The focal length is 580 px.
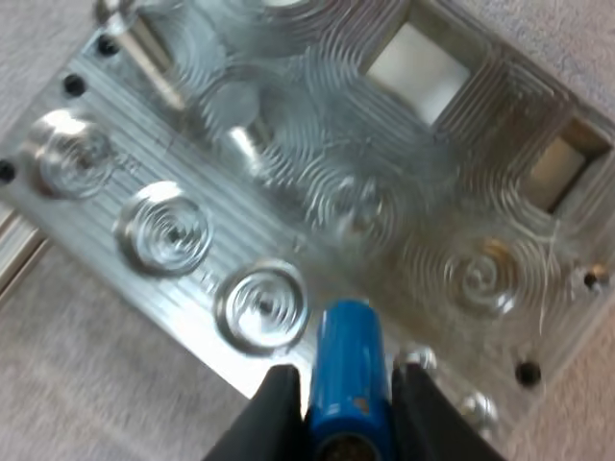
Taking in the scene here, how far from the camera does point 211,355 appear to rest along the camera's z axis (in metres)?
0.24

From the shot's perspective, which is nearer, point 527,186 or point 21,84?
point 527,186

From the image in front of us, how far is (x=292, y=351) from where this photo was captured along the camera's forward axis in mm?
244

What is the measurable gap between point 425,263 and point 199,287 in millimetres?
95

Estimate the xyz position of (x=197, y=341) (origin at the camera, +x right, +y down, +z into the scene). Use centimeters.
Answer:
(-4.9, 4.3, 24.6)

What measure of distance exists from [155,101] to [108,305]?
0.11 m

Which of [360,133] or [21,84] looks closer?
[360,133]

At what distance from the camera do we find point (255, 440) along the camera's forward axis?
80 millimetres

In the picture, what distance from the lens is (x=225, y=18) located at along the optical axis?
10.06 inches

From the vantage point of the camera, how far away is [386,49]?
0.26 metres

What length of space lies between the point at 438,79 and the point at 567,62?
8.2cm

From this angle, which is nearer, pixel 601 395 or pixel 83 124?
pixel 83 124

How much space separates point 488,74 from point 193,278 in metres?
0.15

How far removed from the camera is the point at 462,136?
9.84 inches

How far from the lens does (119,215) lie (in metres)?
0.25

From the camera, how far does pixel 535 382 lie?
24.0 cm

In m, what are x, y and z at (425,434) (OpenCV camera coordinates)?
(0.015, 0.027, 0.081)

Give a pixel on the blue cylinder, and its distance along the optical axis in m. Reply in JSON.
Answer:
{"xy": [346, 371], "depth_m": 0.112}
